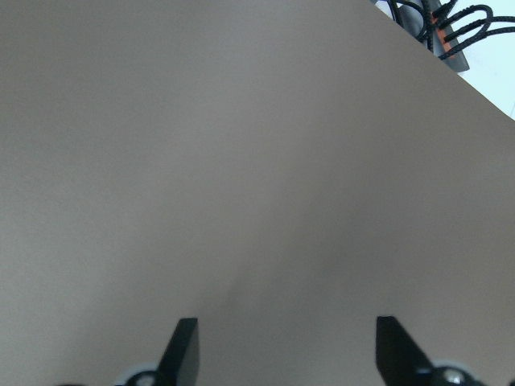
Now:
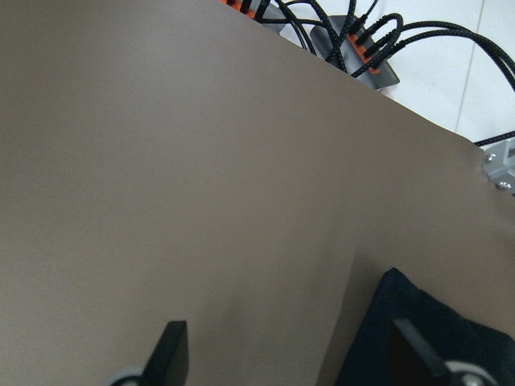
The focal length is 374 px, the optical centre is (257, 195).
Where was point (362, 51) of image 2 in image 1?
[443, 35]
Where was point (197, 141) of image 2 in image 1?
[311, 106]
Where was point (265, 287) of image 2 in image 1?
[359, 238]
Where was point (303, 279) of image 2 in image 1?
[389, 236]
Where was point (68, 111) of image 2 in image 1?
[210, 67]
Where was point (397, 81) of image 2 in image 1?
[468, 68]
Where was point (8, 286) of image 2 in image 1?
[166, 212]
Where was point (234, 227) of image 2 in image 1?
[337, 185]
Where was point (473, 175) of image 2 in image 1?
out of view
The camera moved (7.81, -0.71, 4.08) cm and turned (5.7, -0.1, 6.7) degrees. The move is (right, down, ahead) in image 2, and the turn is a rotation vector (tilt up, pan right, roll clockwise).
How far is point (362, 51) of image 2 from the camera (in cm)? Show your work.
In image 1: (443, 35)
Lens distortion: small
With the camera's turn undone = (443, 35) rotated by (-5.7, 0.1, -6.7) degrees = (420, 58)
Shift in x = 420 - 362 = 58 px
Pixels from centre = 420 - 257 = 163 px
Depth = (focal length * move right - pixels from centre * move ahead) / shift = (374 * 7.81 - 163 * 4.08) / 58 = (2920.94 - 665.04) / 58 = 2255.9 / 58 = 38.9 cm
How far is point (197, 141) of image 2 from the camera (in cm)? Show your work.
In image 1: (311, 106)
Lens distortion: small
With the camera's turn undone = (311, 106) rotated by (-5.7, 0.1, -6.7) degrees = (302, 139)
Shift in x = 302 - 197 = 105 px
Pixels from centre = 302 - 257 = 45 px
Depth = (focal length * move right - pixels from centre * move ahead) / shift = (374 * 7.81 - 45 * 4.08) / 105 = (2920.94 - 183.6) / 105 = 2737.34 / 105 = 26.1 cm
